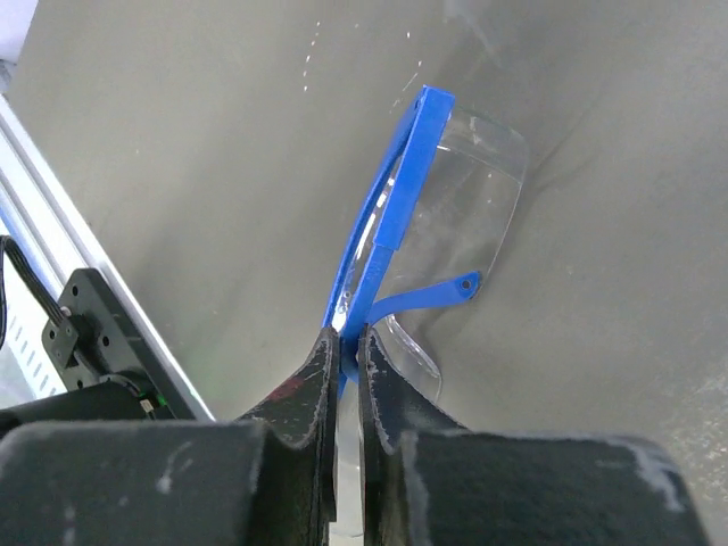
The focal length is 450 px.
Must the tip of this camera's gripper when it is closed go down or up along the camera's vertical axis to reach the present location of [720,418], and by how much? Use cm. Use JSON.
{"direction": "down", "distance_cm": 2.1}

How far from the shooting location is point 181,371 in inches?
9.42

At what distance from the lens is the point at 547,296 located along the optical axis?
0.149 metres

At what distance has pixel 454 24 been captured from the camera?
158 mm

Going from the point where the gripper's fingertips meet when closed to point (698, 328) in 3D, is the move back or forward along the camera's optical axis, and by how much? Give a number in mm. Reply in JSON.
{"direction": "back", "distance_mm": 19}

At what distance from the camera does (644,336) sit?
0.136 meters

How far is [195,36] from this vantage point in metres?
0.219

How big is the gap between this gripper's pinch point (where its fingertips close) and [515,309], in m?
0.057

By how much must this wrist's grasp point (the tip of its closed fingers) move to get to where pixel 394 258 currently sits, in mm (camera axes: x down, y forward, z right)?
(-27, 26, 16)

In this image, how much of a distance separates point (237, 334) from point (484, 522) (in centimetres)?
20.0

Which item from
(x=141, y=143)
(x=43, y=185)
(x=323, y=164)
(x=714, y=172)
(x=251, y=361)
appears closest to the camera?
(x=714, y=172)

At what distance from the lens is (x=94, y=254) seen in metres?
0.270

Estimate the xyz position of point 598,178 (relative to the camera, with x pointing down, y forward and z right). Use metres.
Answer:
(-0.031, 0.139, 0.074)

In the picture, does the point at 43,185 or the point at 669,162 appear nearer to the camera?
the point at 669,162

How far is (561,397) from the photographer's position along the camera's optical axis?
149 millimetres

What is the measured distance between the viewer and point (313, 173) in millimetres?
191

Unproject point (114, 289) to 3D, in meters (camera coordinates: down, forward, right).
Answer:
(0.008, 0.263, -0.148)

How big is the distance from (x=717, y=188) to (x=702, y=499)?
0.092 m

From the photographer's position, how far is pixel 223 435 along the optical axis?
3.4 centimetres

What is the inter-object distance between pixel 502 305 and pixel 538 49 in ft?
0.282

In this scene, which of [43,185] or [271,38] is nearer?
[271,38]

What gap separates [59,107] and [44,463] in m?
0.322

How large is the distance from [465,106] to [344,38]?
0.061 metres

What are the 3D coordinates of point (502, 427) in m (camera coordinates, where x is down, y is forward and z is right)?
(0.054, 0.159, 0.050)

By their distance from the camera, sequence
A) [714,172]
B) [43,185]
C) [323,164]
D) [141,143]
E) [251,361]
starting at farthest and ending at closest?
[43,185] → [141,143] → [251,361] → [323,164] → [714,172]

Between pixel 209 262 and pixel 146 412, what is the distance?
85 mm

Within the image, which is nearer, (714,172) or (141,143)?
(714,172)
